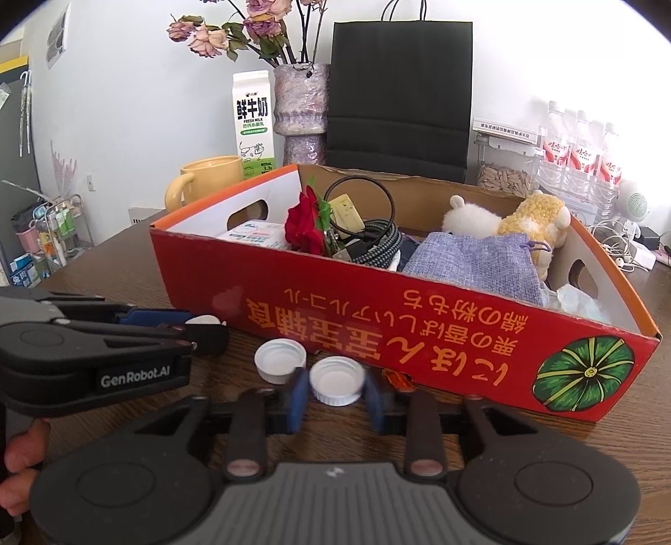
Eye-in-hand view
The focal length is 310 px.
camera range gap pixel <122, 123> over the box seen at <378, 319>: 675 millimeters
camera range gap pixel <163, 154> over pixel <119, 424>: 691 millimeters
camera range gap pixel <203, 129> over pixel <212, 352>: 550 millimeters
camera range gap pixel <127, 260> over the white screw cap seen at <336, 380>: 152 millimeters
